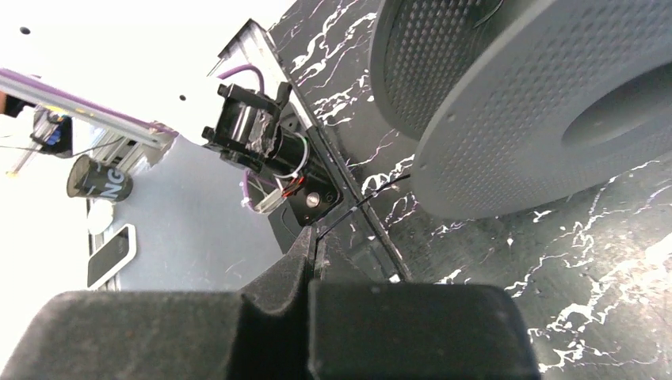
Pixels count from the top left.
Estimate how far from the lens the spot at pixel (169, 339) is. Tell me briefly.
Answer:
3.0 centimeters.
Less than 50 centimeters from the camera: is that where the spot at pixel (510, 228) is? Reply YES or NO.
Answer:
YES.
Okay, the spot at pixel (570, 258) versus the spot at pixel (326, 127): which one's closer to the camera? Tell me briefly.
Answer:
The spot at pixel (570, 258), by the look of it.
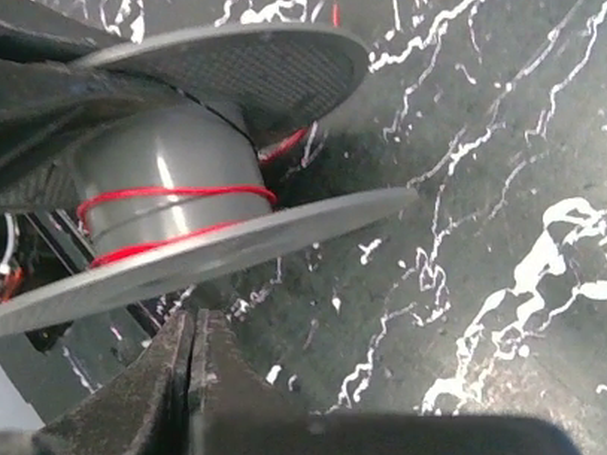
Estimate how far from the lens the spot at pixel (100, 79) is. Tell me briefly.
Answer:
19.2 centimeters.
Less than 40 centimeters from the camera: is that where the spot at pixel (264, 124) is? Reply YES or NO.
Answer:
YES.
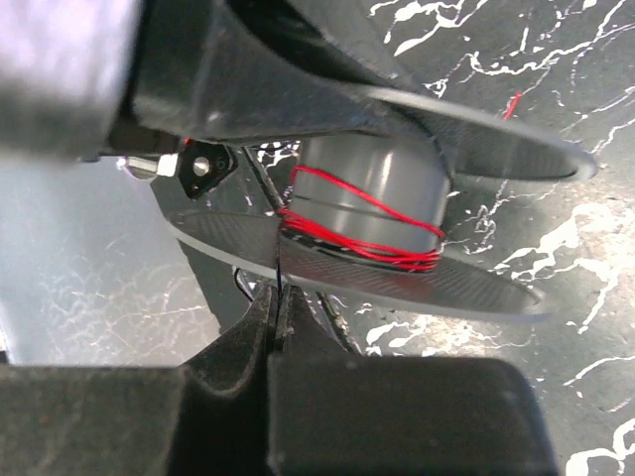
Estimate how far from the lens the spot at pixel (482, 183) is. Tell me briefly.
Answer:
33.7 centimeters.
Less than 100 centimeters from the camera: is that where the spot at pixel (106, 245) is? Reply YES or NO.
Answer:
YES.
